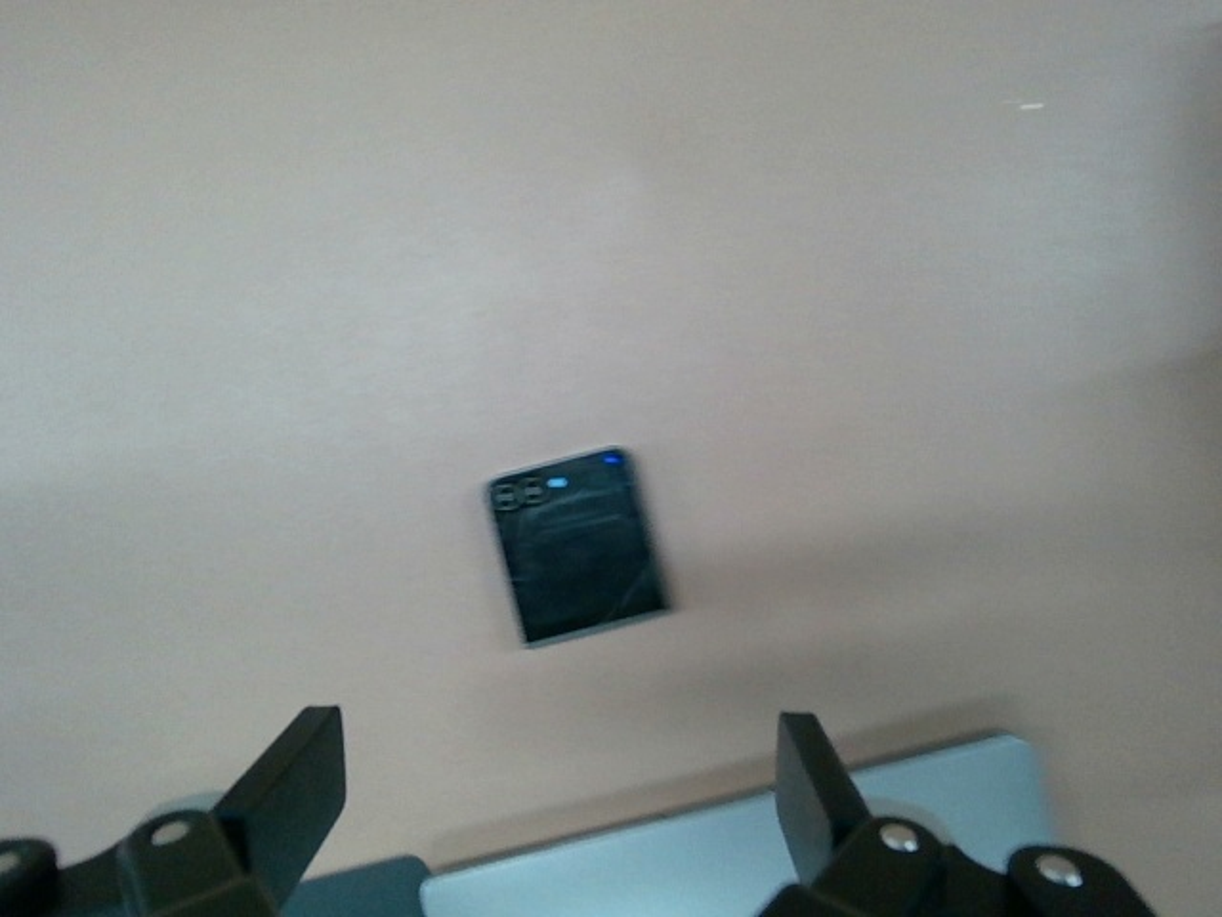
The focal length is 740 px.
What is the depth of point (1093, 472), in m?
0.356
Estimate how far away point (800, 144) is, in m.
0.352
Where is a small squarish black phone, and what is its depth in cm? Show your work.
Pixel: (579, 543)
Opposite edges: (555, 463), (598, 628)
Size in the image = sqrt((598 - 555)**2 + (628 - 463)**2) = 171 px
Real size ~ 8.2 cm
Distance from the camera = focal length * real size / size in the image = 740 * 8.2 / 171 = 35.5 cm
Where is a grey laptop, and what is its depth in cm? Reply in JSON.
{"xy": [766, 858], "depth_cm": 35.3}
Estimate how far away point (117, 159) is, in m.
0.356
